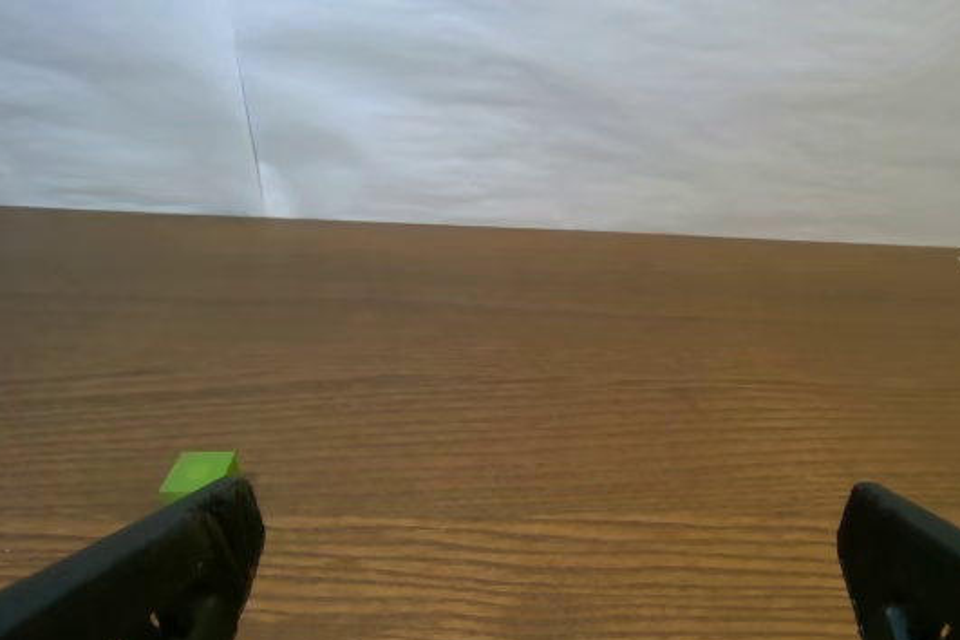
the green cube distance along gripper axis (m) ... 0.124
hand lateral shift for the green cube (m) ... 0.180 left
